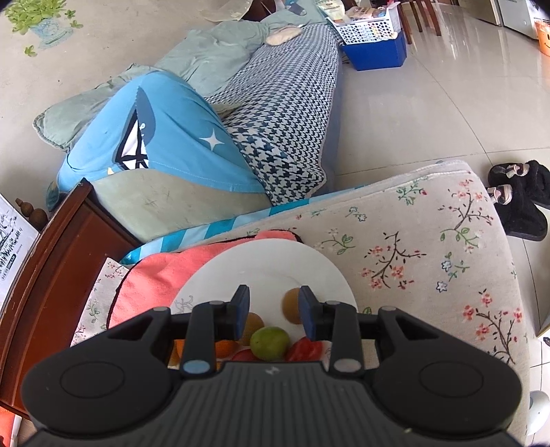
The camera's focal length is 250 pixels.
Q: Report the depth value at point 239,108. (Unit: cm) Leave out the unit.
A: 48.7
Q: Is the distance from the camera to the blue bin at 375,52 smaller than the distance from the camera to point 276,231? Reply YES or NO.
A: NO
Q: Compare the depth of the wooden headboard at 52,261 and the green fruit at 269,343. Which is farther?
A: wooden headboard
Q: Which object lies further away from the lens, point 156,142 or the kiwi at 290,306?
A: point 156,142
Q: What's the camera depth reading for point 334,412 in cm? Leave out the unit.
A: 4.1
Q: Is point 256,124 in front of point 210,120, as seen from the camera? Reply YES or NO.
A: NO
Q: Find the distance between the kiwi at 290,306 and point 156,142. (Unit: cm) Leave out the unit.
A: 25.1
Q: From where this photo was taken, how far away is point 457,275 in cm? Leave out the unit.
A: 15.9
